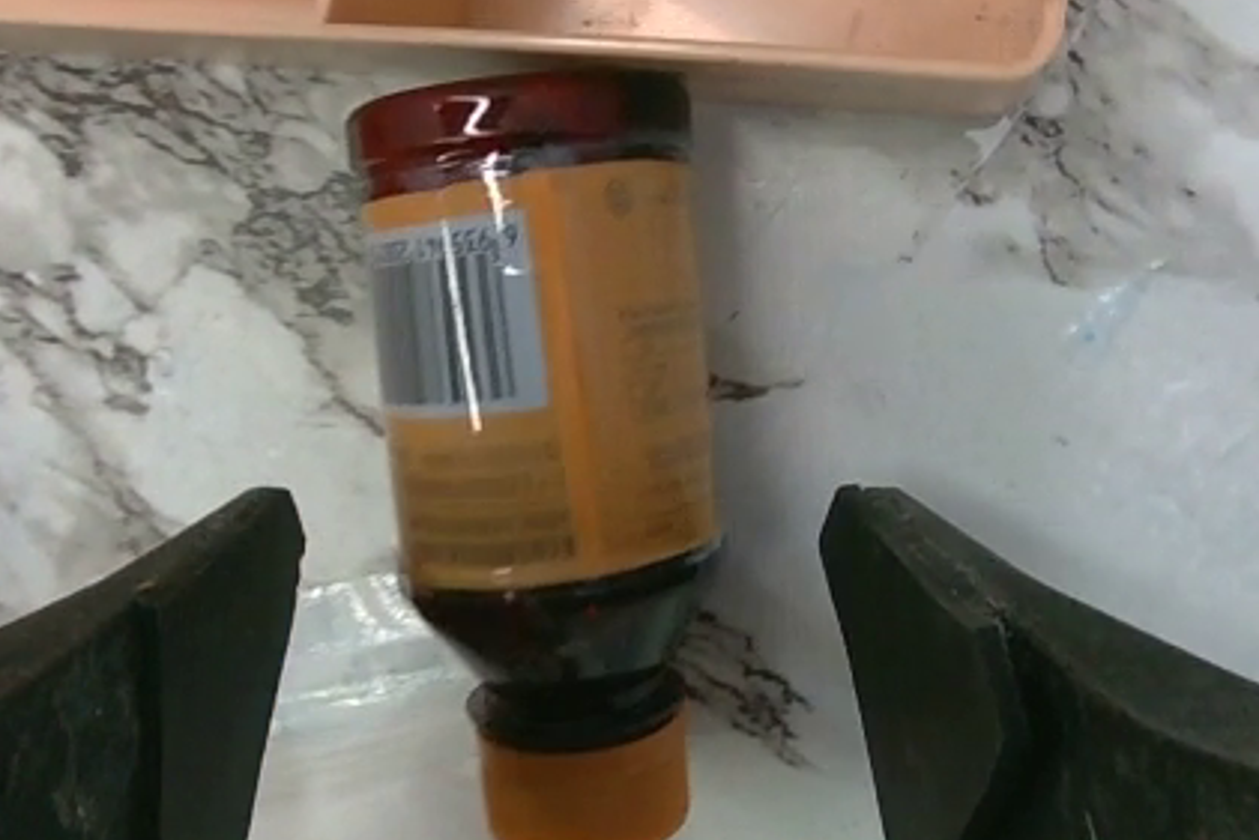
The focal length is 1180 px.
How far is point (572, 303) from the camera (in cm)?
13.5
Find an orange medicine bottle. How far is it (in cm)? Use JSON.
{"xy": [530, 201], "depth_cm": 13.4}
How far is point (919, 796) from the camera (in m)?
0.112
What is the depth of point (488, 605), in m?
0.140
